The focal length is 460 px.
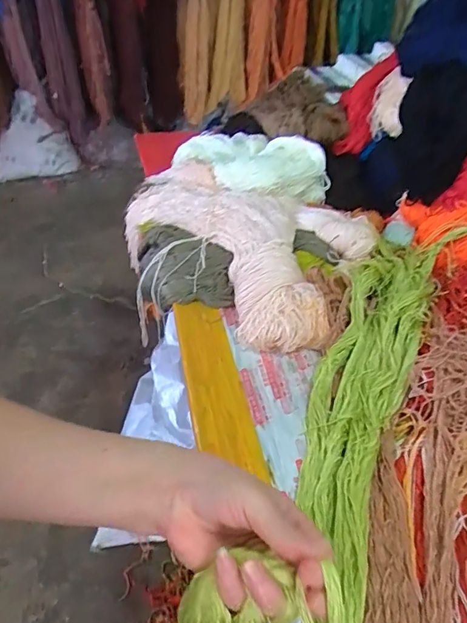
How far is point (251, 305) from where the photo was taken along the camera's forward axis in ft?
1.91

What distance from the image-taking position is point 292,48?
2.40 meters

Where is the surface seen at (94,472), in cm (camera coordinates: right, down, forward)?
(-9.8, 11.4, 32.5)

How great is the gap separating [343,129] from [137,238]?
1.342ft

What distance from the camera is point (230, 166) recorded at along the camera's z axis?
785 millimetres

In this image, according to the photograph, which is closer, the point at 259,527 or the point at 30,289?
the point at 259,527

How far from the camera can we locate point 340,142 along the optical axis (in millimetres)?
815

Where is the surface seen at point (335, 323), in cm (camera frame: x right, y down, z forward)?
(12.6, 1.5, 56.6)

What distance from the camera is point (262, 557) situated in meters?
0.30

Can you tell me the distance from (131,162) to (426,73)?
174.7 centimetres

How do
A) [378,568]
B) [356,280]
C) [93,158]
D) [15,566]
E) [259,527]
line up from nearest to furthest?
[259,527] → [378,568] → [356,280] → [15,566] → [93,158]

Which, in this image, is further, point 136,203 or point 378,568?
point 136,203

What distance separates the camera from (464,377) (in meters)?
0.46

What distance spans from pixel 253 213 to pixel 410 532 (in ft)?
1.51

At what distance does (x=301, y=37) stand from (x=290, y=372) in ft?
7.77

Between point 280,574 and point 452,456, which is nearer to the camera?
point 280,574

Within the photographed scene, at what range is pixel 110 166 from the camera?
2221 mm

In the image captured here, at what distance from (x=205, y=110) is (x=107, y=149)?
62.1 centimetres

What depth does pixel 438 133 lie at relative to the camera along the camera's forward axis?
660mm

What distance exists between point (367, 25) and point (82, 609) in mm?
2796

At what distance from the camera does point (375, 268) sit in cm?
59.3

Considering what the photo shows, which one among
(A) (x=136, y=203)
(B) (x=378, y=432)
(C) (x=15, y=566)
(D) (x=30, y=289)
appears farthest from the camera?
(D) (x=30, y=289)

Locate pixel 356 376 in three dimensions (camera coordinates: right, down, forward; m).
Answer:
(0.139, 0.073, 0.520)
